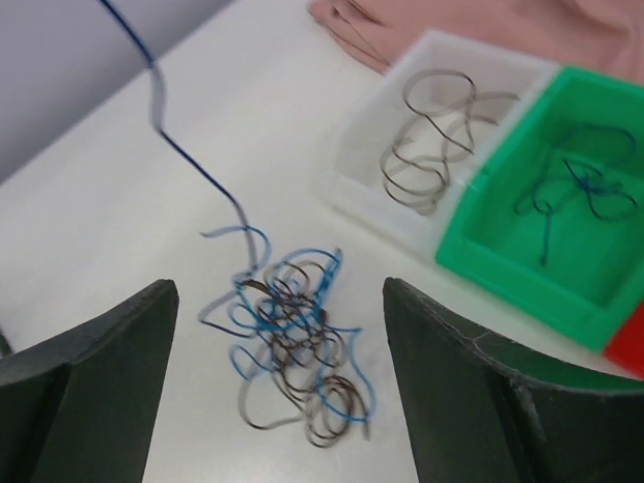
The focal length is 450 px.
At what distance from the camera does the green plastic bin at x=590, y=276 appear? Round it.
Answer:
About 33cm.
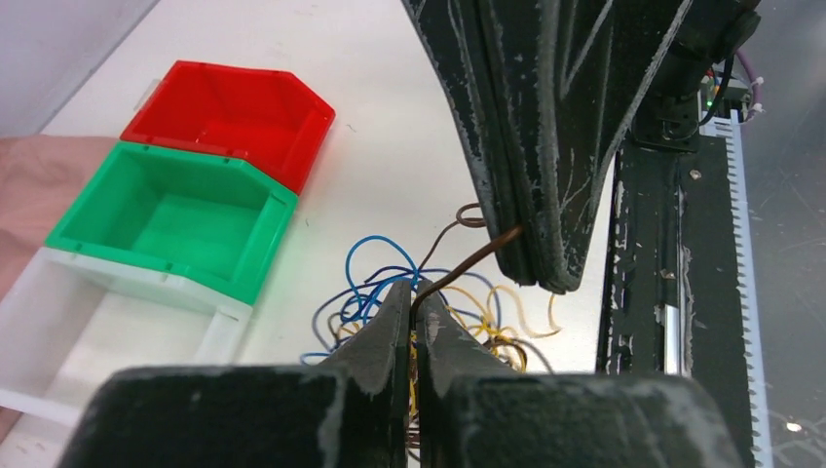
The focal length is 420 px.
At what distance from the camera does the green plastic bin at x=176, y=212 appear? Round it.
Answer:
About 46cm.
